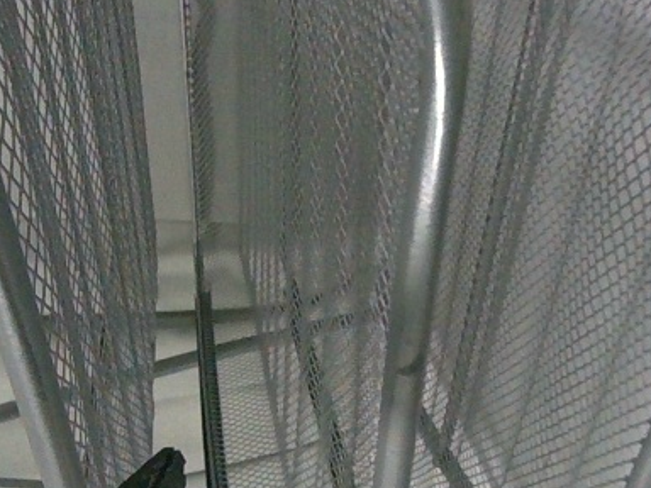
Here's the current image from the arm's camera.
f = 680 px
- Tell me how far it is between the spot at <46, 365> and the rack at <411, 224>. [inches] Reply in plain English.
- Measured in 3D, the distance from the spot at <46, 365> to the rack at <411, 224> is 2 in.
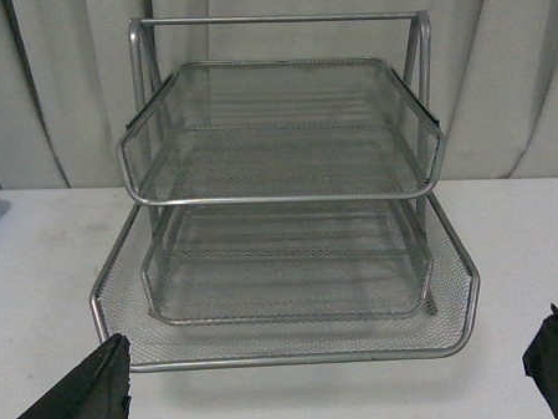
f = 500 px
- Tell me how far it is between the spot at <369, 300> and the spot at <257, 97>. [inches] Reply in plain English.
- Measured in 3D, the distance from the spot at <369, 300> to the spot at <257, 97> is 13 in.
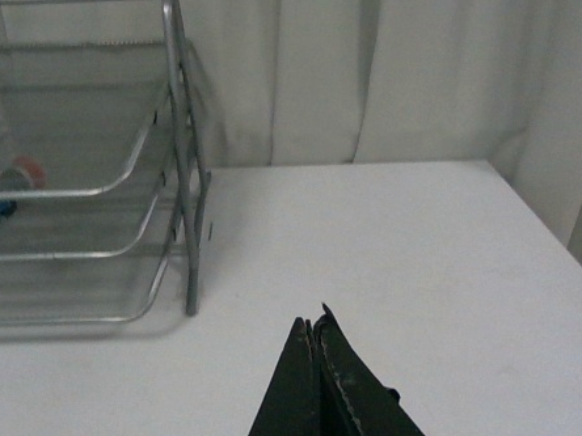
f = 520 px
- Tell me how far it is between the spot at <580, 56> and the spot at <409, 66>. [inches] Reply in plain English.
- Measured in 3D, the distance from the spot at <580, 56> to the spot at <409, 66> is 7 in.
